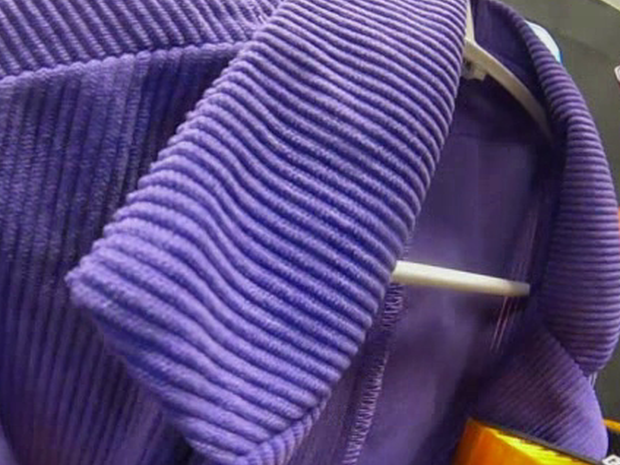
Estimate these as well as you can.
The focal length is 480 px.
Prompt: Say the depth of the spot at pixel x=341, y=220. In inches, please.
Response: 3.5

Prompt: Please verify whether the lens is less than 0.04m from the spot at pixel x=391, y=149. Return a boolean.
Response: False

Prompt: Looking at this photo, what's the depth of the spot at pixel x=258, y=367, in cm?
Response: 8.0

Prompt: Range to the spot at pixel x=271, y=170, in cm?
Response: 8.5

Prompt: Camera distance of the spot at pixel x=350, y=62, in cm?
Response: 9.1

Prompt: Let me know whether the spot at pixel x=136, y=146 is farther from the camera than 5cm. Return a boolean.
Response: True

